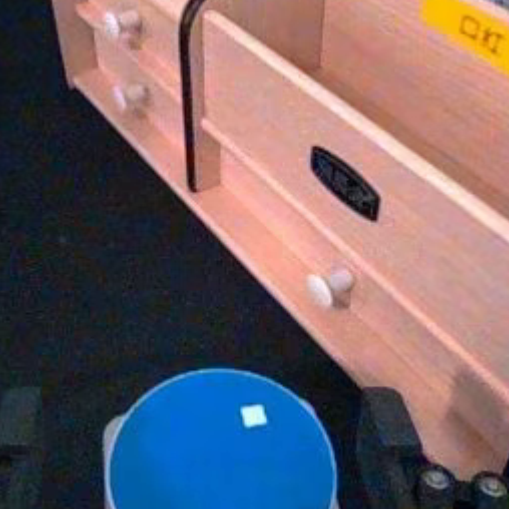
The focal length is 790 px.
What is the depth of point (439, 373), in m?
0.240
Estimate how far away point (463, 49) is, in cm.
25.1
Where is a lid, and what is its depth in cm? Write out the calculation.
Pixel: (221, 467)
Edge pixels: (109, 470), (335, 470)
Span in pixels = 335 - 109 = 226 px
Real span ~ 5.1 cm
Depth = focal length * real span / span in pixels = 790 * 5.1 / 226 = 17.8 cm
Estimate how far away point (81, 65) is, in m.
0.396
